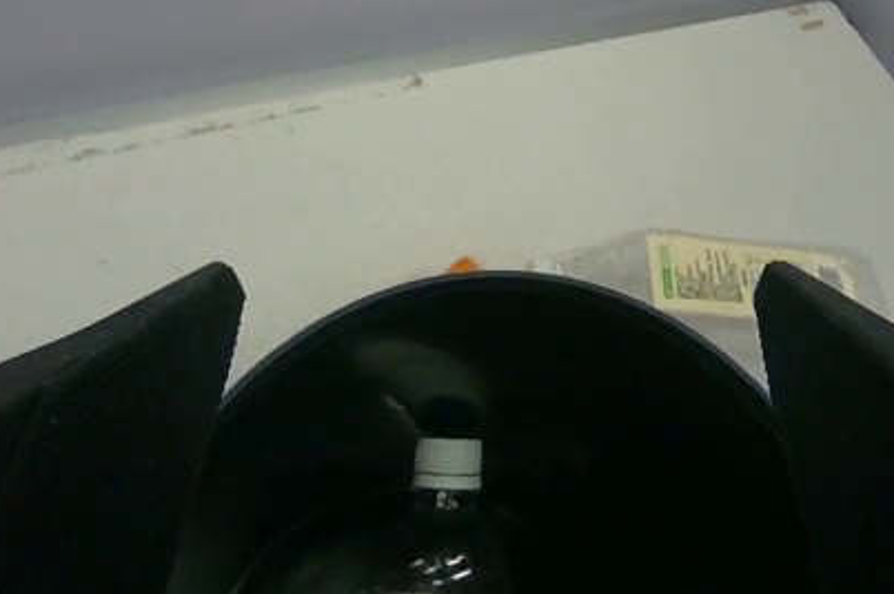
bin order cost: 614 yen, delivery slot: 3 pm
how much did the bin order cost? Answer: 614 yen
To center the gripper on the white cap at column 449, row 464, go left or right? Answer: Left
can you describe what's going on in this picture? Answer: a dark round container sits between two black gripper fingers, with a white-capped bottle inside it. behind it is a pale surface with a clear plastic bottle lying on its side, its label cream coloured, and a bit of something orange peeking over the rim. the back edge of the surface looks chipped and worn.
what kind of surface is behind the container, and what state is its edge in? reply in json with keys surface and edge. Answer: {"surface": "flat, off-white", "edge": "chipped and worn"}
